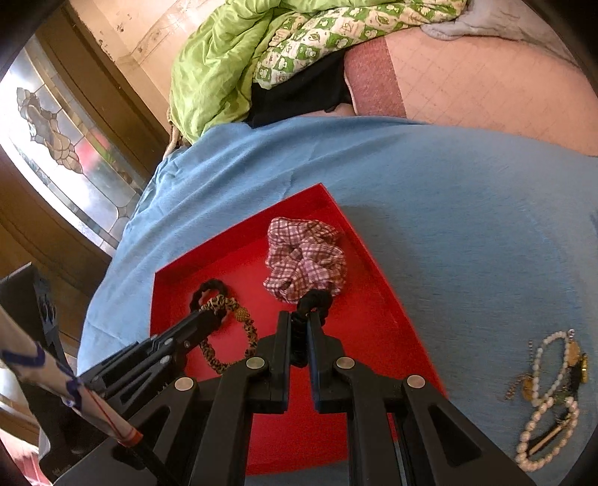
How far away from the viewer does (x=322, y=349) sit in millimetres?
85

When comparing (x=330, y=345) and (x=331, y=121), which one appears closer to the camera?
(x=330, y=345)

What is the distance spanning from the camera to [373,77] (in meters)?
0.300

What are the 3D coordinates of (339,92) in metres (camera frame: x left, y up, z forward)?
(-0.094, 0.348, 0.385)

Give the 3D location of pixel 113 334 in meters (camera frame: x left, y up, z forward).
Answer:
(0.306, -0.128, 0.281)

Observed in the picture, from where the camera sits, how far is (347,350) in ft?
0.544

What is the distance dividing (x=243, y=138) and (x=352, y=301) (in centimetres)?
39.6

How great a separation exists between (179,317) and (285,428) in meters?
0.176

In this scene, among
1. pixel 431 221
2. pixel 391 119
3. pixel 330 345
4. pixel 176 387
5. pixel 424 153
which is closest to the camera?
pixel 176 387

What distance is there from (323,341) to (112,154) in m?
1.043

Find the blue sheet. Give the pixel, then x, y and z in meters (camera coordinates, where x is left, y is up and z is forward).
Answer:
[467,239], at (-0.163, 0.017, 0.172)

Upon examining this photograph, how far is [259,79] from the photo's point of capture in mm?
388

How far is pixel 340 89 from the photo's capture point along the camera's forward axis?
1.243 feet

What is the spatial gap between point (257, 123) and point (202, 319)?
0.429 meters

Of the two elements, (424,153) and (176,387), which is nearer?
(176,387)

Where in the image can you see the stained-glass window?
(56,149)

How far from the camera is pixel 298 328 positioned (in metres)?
0.114

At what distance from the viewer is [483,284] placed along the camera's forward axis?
14.6cm

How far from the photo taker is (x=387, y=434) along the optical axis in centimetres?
4.3
